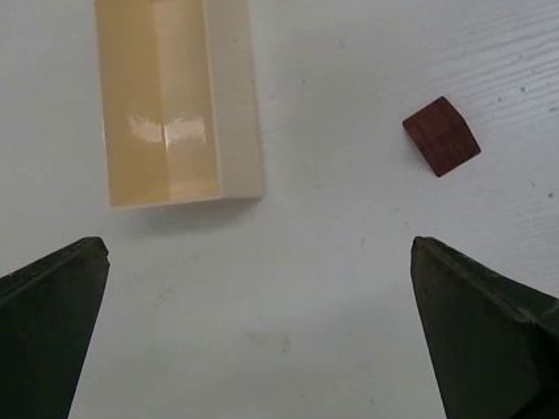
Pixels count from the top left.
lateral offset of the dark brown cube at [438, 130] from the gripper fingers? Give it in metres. Right by 0.100 m
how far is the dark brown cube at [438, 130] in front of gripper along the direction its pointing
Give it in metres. 0.130 m
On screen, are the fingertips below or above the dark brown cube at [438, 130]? Below
